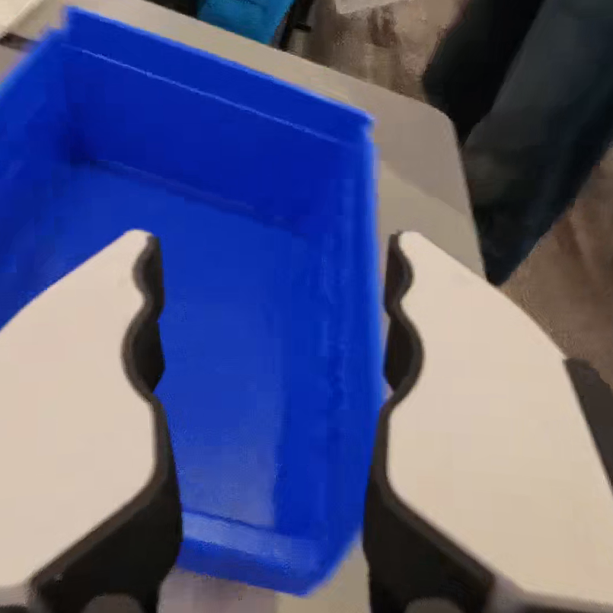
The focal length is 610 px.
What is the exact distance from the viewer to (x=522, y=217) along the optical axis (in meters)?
0.845

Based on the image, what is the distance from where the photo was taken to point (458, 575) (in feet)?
0.222

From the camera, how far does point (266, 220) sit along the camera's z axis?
18.39 inches

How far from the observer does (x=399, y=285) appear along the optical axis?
0.115 metres

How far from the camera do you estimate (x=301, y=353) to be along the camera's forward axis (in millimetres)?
373

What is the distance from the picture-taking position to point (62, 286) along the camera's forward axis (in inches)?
4.08

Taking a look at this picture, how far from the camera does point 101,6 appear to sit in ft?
1.960

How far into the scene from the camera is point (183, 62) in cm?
39.7

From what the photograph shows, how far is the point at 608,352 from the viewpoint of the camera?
168.4cm
